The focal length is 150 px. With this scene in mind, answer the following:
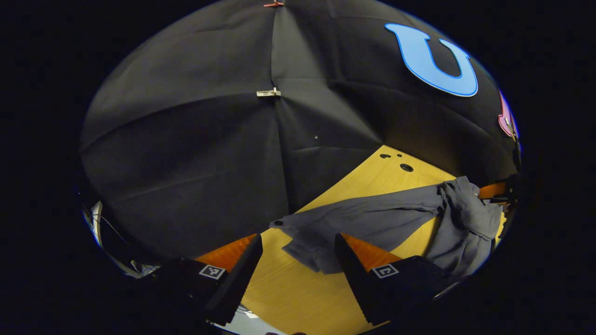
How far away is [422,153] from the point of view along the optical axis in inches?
17.92

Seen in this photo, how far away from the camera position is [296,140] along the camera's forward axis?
62.2 centimetres

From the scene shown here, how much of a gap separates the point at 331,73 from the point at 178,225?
96.7 cm

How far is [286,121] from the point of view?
579mm

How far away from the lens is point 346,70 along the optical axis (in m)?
0.436

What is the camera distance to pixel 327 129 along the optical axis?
60.8 cm

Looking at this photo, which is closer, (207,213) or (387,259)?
(387,259)

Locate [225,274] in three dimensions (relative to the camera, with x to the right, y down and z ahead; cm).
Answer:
(-4.7, 7.5, 6.4)

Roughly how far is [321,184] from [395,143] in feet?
1.380

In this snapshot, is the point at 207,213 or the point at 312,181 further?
the point at 312,181

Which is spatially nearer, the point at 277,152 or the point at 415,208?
the point at 415,208

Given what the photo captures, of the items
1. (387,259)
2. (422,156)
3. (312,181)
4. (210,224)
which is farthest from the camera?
(312,181)

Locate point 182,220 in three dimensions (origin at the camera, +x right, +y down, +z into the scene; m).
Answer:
(-0.482, 0.235, 0.448)

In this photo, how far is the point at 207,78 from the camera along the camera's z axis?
32.9 cm

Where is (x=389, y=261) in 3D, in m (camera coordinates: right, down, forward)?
(0.070, 0.078, 0.077)

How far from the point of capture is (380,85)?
39.1 centimetres

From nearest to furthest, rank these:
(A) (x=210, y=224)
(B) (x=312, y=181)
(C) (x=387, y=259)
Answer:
(C) (x=387, y=259) < (A) (x=210, y=224) < (B) (x=312, y=181)

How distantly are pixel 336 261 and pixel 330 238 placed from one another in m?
0.050

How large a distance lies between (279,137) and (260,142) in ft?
0.284

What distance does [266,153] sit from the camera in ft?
1.947

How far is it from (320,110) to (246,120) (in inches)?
11.77

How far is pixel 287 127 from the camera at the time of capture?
591mm

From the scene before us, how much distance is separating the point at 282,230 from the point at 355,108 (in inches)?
22.71
